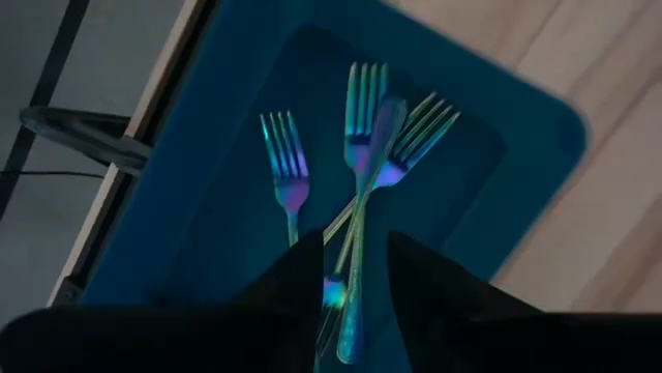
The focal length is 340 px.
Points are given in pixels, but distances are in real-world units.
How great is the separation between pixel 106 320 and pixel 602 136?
25.8 centimetres

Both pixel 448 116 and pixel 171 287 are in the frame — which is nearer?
pixel 448 116

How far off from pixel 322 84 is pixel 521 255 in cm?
17.4

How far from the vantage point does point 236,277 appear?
0.25 meters

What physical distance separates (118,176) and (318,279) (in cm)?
21.8

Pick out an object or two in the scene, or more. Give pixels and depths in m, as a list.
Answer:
- iridescent forks [364, 155]: 0.223 m

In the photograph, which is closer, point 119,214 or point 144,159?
point 144,159

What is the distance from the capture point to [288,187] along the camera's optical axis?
23.6 cm

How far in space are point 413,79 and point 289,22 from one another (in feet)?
0.30

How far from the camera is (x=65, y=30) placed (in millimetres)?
1167

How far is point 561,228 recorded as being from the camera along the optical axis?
8.38 inches

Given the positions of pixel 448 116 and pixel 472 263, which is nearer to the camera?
pixel 472 263

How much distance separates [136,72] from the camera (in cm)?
114.2

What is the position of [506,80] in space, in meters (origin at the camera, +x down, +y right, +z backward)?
(-0.052, 0.082, -0.158)

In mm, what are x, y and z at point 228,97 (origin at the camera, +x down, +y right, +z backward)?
(-57, -66, -210)

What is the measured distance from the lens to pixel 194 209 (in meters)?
0.24

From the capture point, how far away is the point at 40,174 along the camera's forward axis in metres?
1.25

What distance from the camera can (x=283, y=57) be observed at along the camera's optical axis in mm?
229
